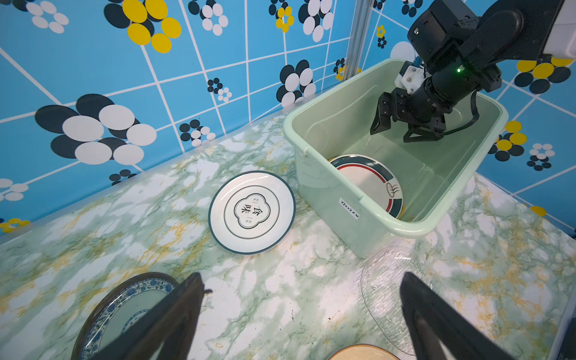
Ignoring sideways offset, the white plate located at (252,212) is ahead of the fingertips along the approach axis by 290mm.
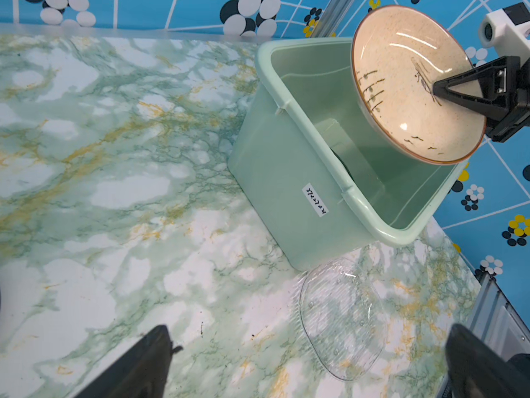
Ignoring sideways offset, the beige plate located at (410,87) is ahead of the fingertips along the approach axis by 268mm.
